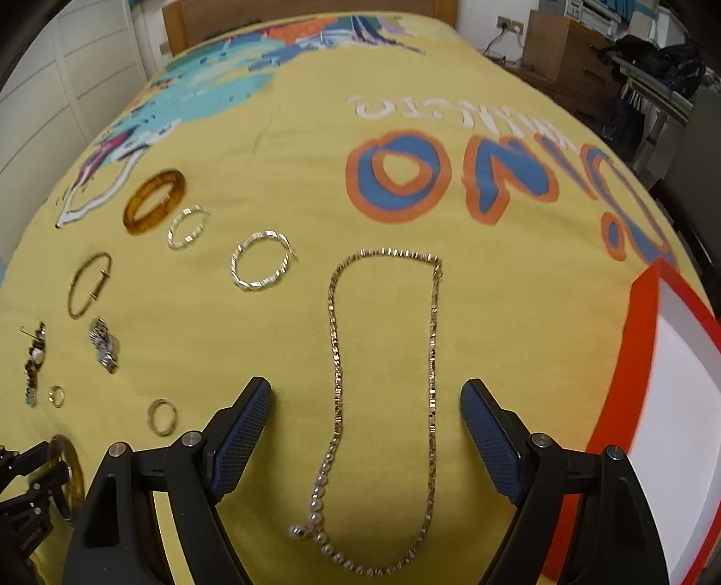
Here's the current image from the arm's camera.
Okay, the spot at pixel (227, 457) versus the spot at pixel (236, 361): which one's closer to the camera?

spot at pixel (227, 457)

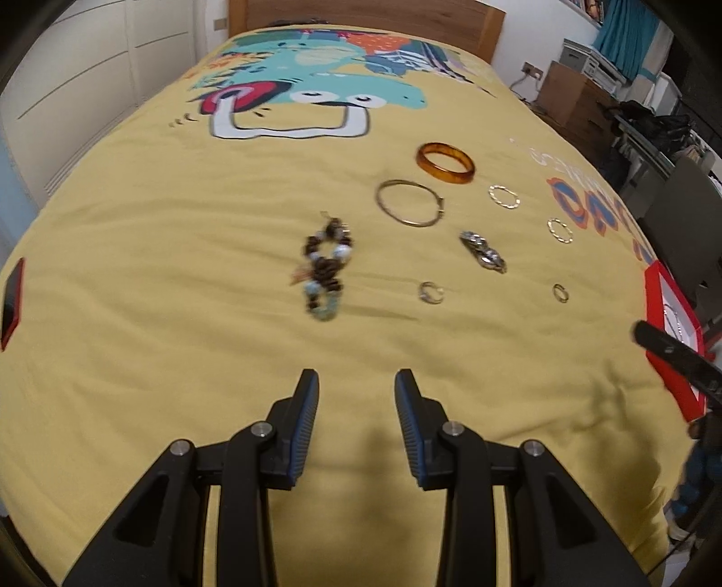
Okay, the spot at pixel (553, 113) versus the spot at pixel (310, 281): which one's closer to the camera?

spot at pixel (310, 281)

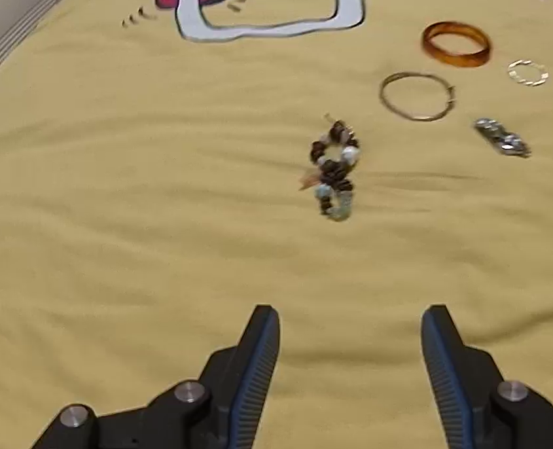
Okay, the spot at pixel (94, 205) versus the spot at pixel (394, 278): which one's closer to the camera?

spot at pixel (394, 278)

